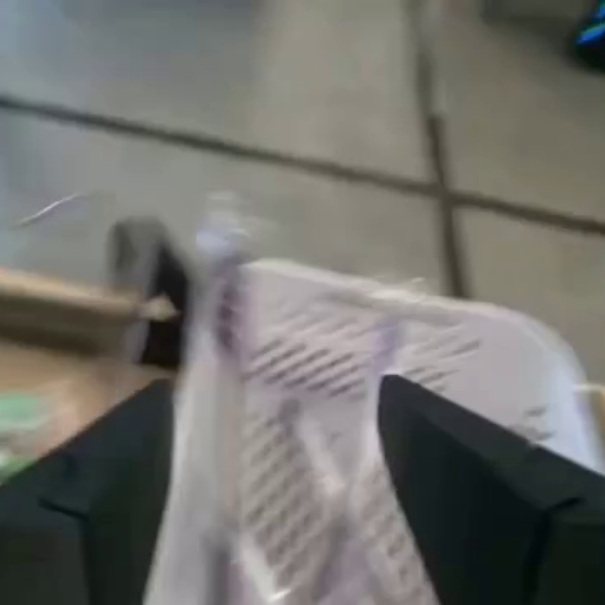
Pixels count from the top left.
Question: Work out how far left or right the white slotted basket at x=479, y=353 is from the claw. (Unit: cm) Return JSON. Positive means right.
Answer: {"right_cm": 8}

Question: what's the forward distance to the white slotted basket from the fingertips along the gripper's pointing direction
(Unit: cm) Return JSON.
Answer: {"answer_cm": 9}

